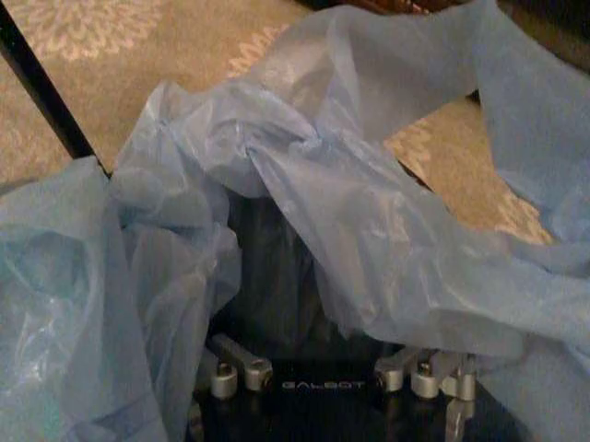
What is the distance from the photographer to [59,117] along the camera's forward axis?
26.7cm
